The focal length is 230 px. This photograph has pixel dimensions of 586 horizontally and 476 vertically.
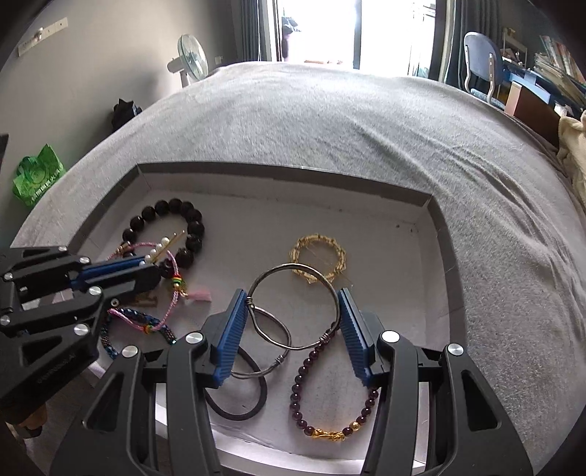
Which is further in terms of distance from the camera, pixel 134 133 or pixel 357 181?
pixel 134 133

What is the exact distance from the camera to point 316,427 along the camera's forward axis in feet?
0.300

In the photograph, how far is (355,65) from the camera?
1.736 m

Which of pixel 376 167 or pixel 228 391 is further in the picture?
pixel 376 167

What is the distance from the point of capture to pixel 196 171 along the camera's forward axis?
18.9cm

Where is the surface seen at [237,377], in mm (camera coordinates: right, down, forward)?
(-31, 79, 111)

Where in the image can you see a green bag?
(37,175)

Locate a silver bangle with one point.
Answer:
(293, 273)

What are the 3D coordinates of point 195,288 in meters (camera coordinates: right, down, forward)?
(-0.066, 0.034, 0.146)

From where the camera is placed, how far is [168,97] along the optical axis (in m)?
0.483

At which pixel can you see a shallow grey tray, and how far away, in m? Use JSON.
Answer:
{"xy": [441, 234], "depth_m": 0.135}

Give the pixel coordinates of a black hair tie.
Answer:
(256, 399)

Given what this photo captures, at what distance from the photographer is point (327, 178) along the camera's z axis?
0.556 ft

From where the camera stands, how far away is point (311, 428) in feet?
0.291

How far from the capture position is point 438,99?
445mm

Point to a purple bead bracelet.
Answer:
(303, 370)

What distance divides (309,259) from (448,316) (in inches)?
4.03

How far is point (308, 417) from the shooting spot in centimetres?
9.6

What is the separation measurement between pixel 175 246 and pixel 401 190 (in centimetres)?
18.6

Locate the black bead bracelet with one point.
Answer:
(190, 219)

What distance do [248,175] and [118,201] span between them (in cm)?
14.3

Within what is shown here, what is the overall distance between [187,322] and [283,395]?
7.7 cm

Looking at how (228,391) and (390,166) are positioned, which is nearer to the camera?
(228,391)
